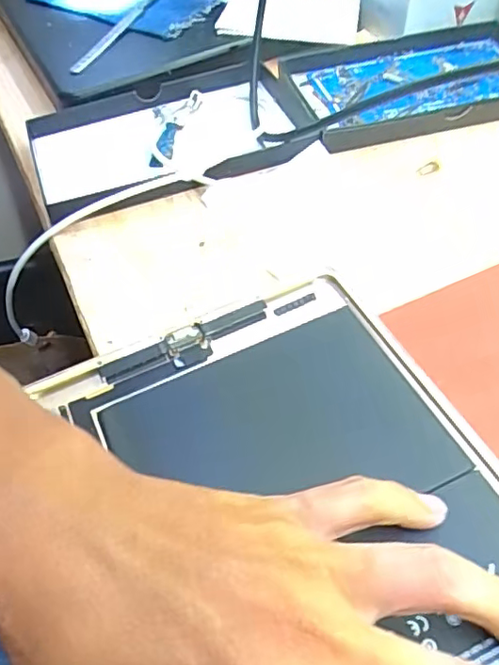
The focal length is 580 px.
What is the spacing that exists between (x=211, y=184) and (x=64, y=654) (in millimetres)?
263

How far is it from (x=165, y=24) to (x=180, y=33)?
0.54 inches

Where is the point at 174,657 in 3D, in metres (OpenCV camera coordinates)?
(-0.018, 0.078, 0.139)

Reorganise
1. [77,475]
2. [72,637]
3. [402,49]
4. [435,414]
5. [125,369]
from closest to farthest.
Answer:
1. [72,637]
2. [77,475]
3. [435,414]
4. [125,369]
5. [402,49]

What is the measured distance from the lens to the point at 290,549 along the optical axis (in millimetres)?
166

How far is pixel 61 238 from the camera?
341 millimetres

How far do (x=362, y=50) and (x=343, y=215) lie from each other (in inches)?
5.40

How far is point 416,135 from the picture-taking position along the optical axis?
1.193ft

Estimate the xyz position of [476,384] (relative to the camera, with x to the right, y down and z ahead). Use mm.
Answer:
(96, 22, 249)

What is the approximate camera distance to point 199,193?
0.347m

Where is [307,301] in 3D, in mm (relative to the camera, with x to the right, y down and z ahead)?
(28, -15, 283)

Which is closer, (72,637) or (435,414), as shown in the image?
(72,637)

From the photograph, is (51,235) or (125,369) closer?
(125,369)

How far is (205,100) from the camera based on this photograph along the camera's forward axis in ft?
1.328

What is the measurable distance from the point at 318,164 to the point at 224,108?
8.9cm

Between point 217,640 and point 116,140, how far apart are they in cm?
36.5

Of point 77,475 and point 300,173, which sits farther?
point 300,173

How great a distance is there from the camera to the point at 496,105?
0.373 m

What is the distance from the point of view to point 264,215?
0.367 metres

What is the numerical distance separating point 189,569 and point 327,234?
0.268 metres

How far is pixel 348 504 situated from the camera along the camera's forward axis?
0.188 metres

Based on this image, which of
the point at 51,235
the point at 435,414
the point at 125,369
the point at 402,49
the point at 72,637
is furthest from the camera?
the point at 402,49

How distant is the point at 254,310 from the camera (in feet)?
0.912
